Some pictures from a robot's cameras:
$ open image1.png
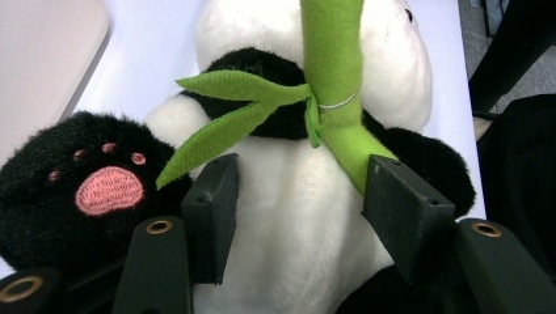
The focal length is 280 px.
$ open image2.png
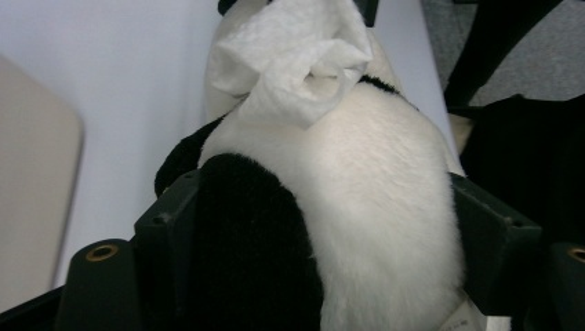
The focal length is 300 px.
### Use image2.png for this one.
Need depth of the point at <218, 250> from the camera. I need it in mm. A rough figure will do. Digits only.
82

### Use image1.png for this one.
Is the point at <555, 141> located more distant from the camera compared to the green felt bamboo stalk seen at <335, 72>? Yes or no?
Yes.

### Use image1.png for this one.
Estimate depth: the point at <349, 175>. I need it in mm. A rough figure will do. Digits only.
99

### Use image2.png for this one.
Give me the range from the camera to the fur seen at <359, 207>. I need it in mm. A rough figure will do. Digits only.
85

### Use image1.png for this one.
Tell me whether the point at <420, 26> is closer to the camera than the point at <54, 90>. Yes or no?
No.

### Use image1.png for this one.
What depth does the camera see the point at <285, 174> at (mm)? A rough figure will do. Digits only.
96

